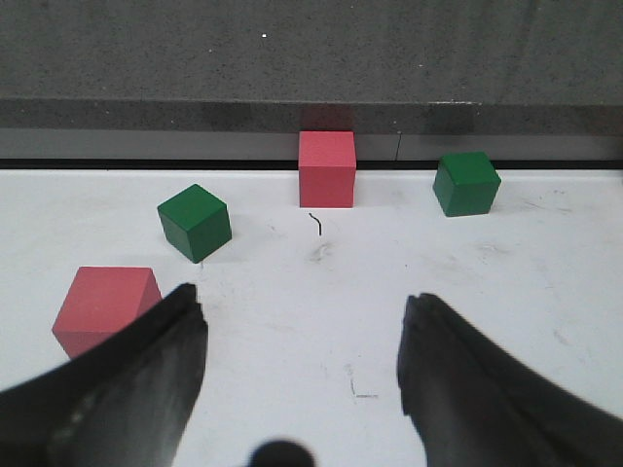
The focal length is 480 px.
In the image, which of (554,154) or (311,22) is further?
(311,22)

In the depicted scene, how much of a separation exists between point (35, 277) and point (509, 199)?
1.632 ft

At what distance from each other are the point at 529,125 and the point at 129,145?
0.452 meters

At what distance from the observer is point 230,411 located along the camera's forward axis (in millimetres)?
369

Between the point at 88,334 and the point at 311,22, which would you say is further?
the point at 311,22

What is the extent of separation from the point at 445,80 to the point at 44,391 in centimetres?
53.4

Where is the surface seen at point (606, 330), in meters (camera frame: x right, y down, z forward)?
(0.259, 0.104, 0.424)

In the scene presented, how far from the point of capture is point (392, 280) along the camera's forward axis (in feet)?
1.506

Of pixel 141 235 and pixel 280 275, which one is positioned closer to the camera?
pixel 280 275

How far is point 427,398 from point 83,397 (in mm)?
67

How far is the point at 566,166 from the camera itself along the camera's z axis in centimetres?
58.3

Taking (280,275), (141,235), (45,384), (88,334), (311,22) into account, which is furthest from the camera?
(311,22)

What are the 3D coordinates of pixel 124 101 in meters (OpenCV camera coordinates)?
(-0.198, -0.116, 0.507)

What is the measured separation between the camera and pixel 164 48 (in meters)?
0.584

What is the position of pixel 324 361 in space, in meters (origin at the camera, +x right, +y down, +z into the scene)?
(0.010, 0.125, 0.399)

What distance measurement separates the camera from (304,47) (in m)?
0.590

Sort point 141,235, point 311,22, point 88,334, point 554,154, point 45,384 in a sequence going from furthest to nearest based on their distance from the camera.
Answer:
point 311,22, point 554,154, point 141,235, point 88,334, point 45,384

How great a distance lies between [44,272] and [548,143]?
1.831 ft

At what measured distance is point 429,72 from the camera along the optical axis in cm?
55.0

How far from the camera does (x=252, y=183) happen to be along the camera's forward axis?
555mm

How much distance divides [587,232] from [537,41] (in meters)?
0.259

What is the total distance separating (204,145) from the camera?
0.560 m

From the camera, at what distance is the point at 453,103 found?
1.664 feet
